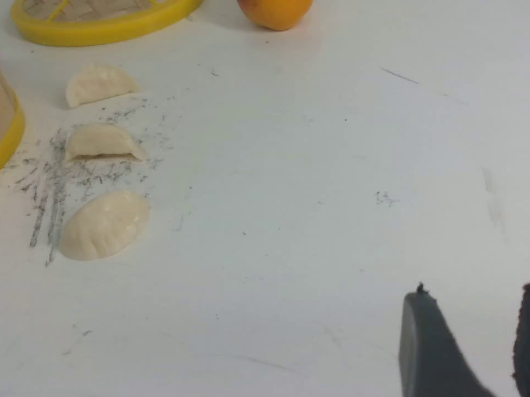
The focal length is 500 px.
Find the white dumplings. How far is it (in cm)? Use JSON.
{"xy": [103, 223], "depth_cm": 29.2}
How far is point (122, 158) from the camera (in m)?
0.338
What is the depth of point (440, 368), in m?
0.085
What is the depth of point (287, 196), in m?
0.294
